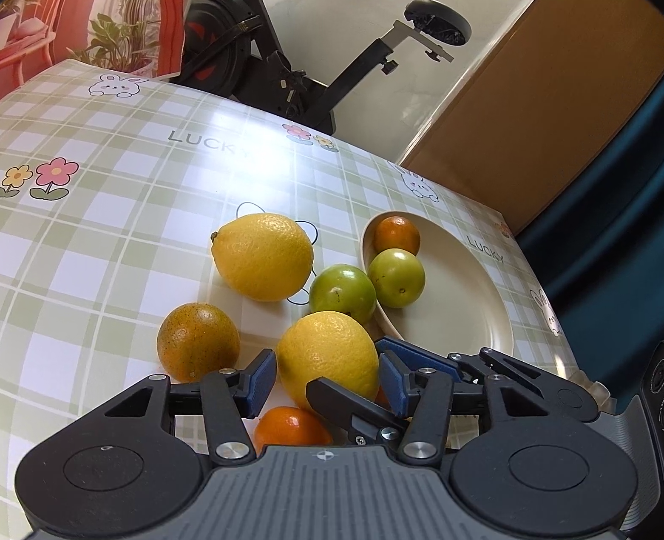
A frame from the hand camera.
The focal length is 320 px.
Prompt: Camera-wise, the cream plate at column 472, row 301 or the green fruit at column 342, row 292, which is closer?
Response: The green fruit is nearer.

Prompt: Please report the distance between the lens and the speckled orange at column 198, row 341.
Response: Around 13.2 cm.

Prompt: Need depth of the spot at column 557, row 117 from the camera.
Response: Somewhere near 46.2 cm.

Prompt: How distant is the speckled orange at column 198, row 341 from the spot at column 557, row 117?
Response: Roughly 69.8 cm in a straight line.

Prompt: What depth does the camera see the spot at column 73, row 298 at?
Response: Its depth is about 14.0 cm.

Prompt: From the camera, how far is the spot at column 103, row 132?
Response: It's 22.4 cm away.

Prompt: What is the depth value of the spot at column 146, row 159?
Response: That's 23.2 cm.

